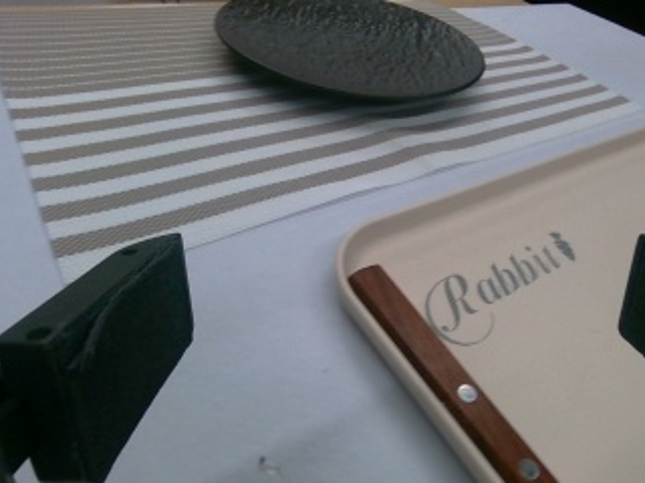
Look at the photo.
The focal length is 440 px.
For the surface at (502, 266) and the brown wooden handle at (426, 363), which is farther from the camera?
the surface at (502, 266)

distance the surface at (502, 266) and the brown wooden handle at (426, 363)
8.0 centimeters

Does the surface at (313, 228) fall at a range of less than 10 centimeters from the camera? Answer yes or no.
no

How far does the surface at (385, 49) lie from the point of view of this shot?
36.2 centimeters

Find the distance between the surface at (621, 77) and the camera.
42.1 centimeters

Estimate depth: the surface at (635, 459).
14.3 centimeters

